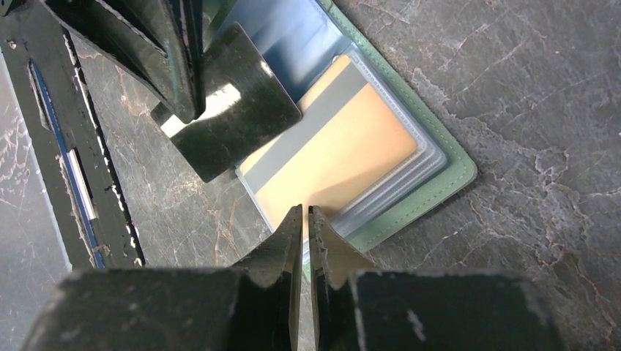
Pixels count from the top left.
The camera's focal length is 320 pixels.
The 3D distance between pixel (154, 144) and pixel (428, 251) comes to 204 mm.
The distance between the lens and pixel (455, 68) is 133 mm.
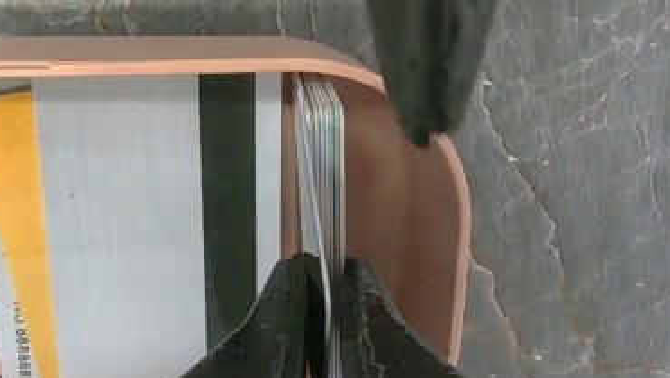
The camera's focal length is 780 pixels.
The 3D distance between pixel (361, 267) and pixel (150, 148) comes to 67 mm.
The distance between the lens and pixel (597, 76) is 208 mm.
